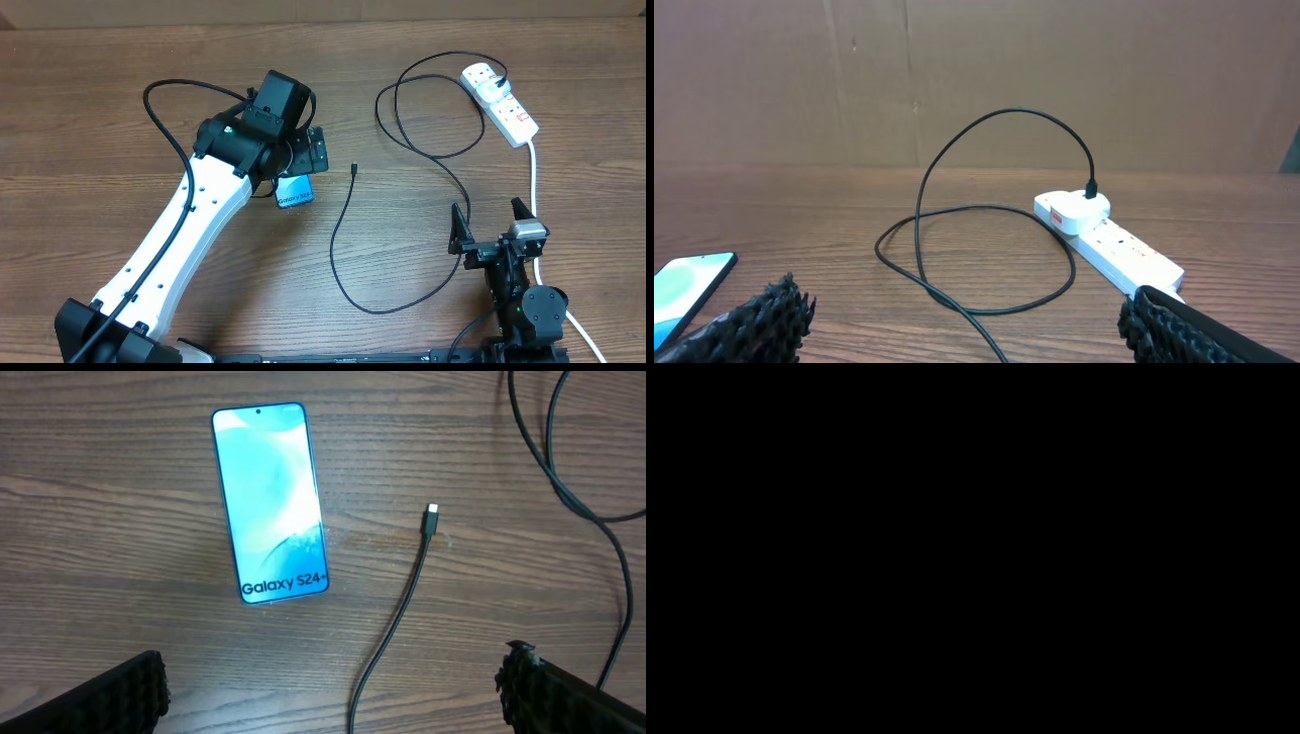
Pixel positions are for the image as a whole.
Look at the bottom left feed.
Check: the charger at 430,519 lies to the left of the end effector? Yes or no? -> No.
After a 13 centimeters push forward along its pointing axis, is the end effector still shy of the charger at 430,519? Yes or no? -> Yes.
